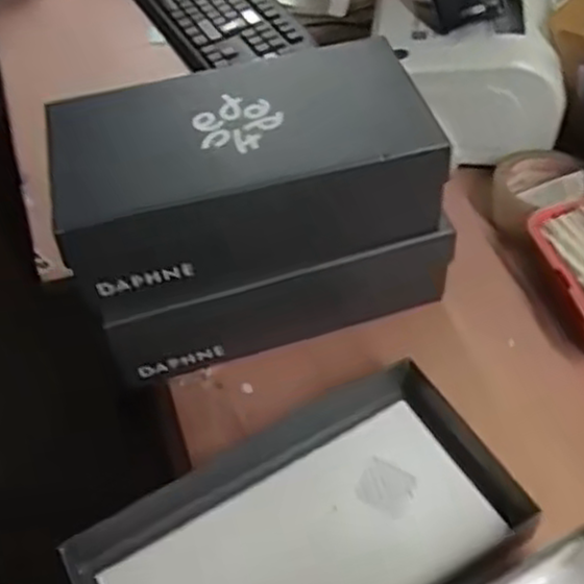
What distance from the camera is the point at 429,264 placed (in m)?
0.698

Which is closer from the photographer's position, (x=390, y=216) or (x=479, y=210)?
(x=390, y=216)

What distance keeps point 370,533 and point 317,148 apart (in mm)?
289

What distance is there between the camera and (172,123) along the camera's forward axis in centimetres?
62.7

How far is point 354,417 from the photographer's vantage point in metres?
0.662

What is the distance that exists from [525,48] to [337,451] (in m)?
0.413

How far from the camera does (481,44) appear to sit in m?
0.760

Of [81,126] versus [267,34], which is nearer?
[81,126]

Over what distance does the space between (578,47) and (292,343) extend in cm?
40.7

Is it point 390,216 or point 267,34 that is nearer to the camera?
point 390,216

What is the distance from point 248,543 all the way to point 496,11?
53.0 cm

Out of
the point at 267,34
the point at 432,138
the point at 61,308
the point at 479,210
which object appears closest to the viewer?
the point at 432,138

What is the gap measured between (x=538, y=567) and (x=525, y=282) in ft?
0.931

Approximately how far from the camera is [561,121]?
800 millimetres

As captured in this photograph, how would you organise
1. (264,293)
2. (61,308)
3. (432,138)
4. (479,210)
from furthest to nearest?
(61,308) → (479,210) → (264,293) → (432,138)

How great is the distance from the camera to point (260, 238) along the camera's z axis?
0.625 m

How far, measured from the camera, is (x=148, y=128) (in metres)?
0.625

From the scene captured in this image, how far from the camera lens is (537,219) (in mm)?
720

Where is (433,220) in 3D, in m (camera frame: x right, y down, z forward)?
(0.116, -0.059, 0.658)

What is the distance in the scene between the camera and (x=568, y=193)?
76.7 cm

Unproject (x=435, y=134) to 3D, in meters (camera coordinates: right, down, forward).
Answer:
(0.107, -0.118, 0.596)

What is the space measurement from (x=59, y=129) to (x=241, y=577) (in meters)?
0.359

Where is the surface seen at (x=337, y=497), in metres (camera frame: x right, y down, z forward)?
(0.034, 0.156, 0.618)
